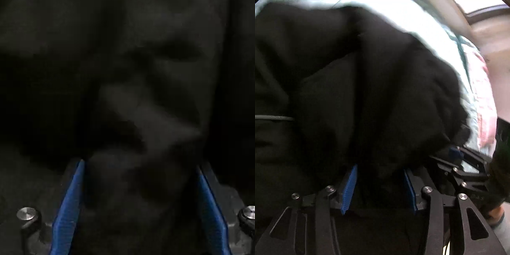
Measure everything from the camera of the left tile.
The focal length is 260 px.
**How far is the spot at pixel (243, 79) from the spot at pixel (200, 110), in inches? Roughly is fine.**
~1 in

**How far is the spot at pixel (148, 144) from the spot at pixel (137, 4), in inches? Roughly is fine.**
~3 in

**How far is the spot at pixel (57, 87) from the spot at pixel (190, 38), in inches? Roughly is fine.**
~3 in

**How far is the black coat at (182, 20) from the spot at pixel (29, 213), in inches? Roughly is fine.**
~4 in

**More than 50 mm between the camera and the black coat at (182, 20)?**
Yes.

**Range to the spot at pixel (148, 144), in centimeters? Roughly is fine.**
Maybe 11 cm.

